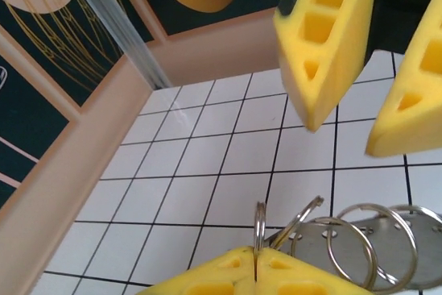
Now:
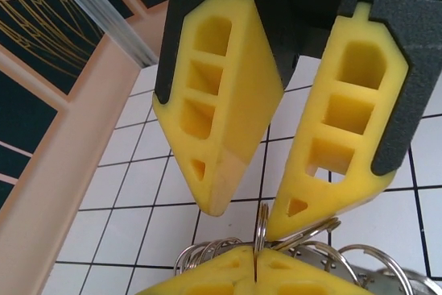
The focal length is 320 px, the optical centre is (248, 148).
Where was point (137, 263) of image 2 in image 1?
[130, 280]
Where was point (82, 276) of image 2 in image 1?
[70, 289]
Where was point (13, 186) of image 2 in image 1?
[14, 189]
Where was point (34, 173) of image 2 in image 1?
[37, 179]
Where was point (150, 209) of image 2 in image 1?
[150, 226]
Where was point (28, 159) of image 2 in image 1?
[34, 164]
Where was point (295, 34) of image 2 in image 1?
moved
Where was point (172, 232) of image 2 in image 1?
[170, 252]
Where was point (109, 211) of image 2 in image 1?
[107, 225]
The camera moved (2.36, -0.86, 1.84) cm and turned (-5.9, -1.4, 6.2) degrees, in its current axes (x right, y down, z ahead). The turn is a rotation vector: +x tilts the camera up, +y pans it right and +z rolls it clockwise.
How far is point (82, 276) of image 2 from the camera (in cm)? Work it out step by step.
Match in image 1: (70, 289)
Lens distortion: small
With the camera's turn undone = (70, 289) rotated by (5.9, 1.4, -6.2) degrees = (101, 267)
Disparity in x = 101 - 82 = 19 px
Pixels from centre = 101 - 248 = -147 px
Depth = (focal length * move right - pixels from centre * move ahead) / disparity = (320 * 2.36 - (-147) * 1.84) / 19 = (755.2 - (-270.48)) / 19 = 1025.68 / 19 = 54.0 cm
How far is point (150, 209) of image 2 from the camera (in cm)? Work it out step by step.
Match in image 1: (150, 226)
Lens distortion: small
With the camera's turn undone = (150, 226) rotated by (5.9, 1.4, -6.2) degrees = (167, 201)
Disparity in x = 167 - 150 = 17 px
Pixels from centre = 167 - 248 = -81 px
Depth = (focal length * move right - pixels from centre * move ahead) / disparity = (320 * 2.36 - (-81) * 1.84) / 17 = (755.2 - (-149.04)) / 17 = 904.24 / 17 = 53.2 cm
